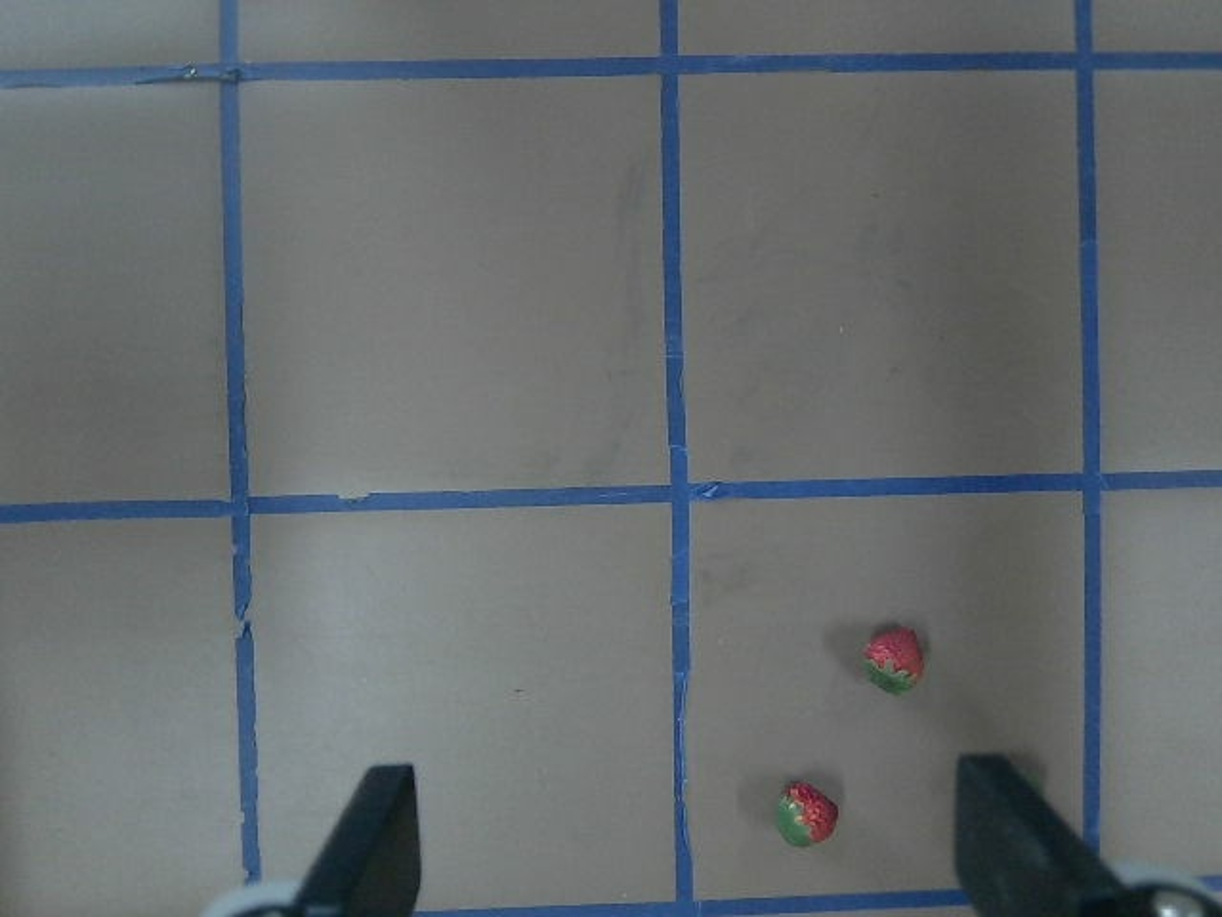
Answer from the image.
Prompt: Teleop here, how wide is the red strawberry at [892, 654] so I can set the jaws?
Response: About 0.031 metres.

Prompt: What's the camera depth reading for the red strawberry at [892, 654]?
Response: About 0.482 metres.

